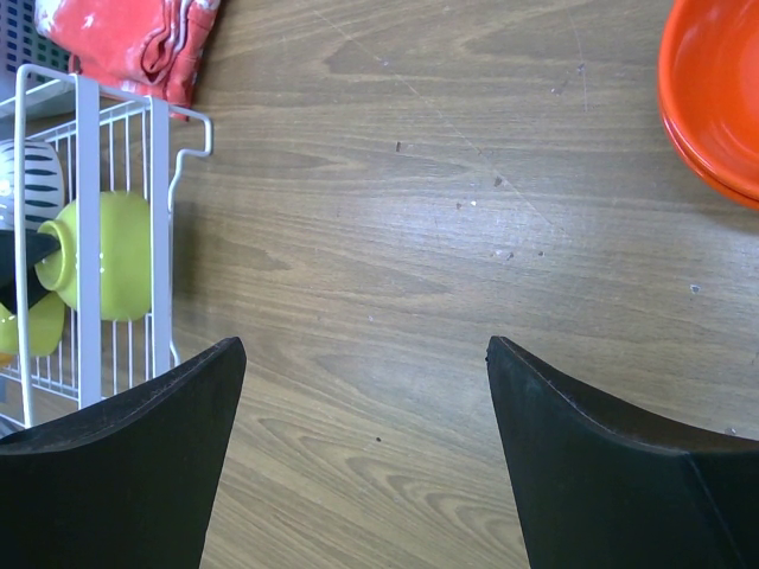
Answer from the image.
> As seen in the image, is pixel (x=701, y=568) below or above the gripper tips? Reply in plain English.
Pixel (x=701, y=568) appears below the gripper tips in the image.
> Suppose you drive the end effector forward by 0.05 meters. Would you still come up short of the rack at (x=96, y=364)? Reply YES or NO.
YES
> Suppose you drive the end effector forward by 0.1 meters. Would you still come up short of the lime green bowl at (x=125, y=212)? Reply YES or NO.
YES
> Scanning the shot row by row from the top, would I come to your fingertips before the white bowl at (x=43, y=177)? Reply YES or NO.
NO.
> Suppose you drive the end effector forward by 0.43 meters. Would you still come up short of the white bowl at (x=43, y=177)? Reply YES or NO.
NO
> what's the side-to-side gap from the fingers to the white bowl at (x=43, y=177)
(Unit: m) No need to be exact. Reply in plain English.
The horizontal offset in the image from the tool tip to the white bowl at (x=43, y=177) is 0.31 meters to the left.
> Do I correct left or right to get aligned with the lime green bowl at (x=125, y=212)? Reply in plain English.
From the hand's current position, the lime green bowl at (x=125, y=212) is to the left.
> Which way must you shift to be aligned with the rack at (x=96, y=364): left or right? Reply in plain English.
The rack at (x=96, y=364) is positioned to the gripper's left.
